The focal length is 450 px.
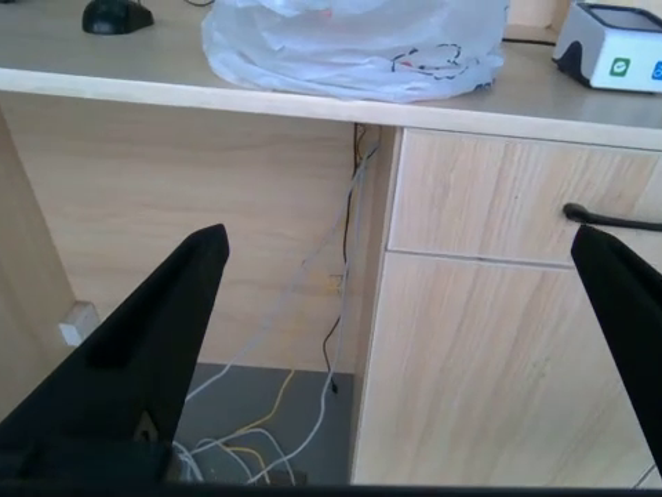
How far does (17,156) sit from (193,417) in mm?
697

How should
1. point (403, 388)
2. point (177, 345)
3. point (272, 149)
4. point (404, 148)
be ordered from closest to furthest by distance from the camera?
1. point (177, 345)
2. point (404, 148)
3. point (403, 388)
4. point (272, 149)

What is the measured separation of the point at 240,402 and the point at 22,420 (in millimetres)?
1157

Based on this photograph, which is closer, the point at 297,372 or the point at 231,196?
the point at 231,196

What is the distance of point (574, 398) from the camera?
527mm

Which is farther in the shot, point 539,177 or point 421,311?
point 421,311

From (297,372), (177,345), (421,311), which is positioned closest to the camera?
(177,345)

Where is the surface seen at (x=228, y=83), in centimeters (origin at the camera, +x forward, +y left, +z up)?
(37.6, 8.5, 13.6)

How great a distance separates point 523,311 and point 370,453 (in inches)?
12.74

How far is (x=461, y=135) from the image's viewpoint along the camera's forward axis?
36.2 centimetres

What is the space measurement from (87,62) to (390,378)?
449 mm

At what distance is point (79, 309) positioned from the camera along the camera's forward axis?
1.153 metres

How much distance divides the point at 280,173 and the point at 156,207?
0.963 feet

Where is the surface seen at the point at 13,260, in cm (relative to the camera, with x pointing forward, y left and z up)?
(95.1, 64.7, -2.4)

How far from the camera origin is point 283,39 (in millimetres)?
316

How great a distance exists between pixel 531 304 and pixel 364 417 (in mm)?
268

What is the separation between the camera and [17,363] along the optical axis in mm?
994

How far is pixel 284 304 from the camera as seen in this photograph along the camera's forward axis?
1100 mm

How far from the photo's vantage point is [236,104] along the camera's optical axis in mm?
366

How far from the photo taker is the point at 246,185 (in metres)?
0.922

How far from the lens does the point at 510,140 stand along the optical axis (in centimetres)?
35.8

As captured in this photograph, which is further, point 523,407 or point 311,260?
point 311,260

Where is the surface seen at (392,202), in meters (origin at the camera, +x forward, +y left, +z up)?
(0.419, -0.058, 0.044)
